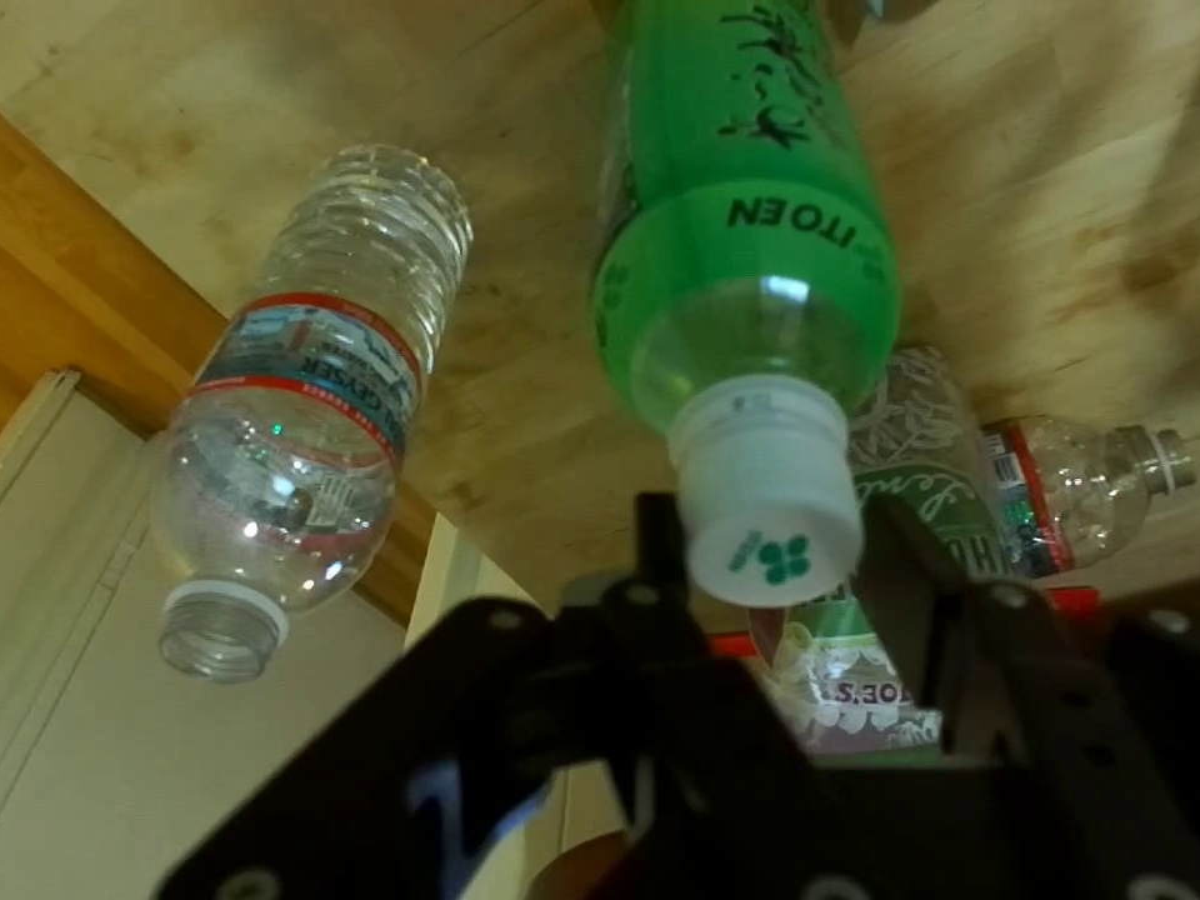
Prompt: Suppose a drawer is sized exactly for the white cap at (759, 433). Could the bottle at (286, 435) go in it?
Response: no

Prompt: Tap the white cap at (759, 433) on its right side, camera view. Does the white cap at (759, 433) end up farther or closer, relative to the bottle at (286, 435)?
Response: closer

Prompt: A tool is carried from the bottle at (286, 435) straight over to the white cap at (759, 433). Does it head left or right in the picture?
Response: right

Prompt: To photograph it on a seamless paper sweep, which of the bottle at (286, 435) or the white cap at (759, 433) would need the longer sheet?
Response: the bottle

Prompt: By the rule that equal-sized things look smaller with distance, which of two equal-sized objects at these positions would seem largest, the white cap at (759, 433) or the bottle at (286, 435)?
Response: the white cap

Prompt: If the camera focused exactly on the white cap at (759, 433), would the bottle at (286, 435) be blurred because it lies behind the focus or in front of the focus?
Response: behind the focus

